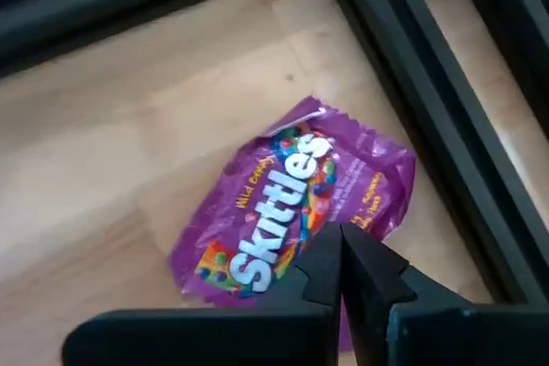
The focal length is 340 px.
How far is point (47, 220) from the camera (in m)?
0.12
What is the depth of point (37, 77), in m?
0.12
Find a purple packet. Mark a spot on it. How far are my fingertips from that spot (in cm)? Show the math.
Where the fingertips would meet: at (345, 237), depth ≈ 10.9 cm
Purple packet: at (319, 172), depth ≈ 12.5 cm
Ahead = object depth − fingertip depth = 12.5 − 10.9 = 1.6 cm
Right of the fingertips ≈ -0.8 cm
Down from the fingertips ≈ -2.1 cm
Total distance = √(ahead² + right² + down²) = √(1.6² + (-0.8)² + (-2.1)²) = 2.8 cm
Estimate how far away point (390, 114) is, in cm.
13.7
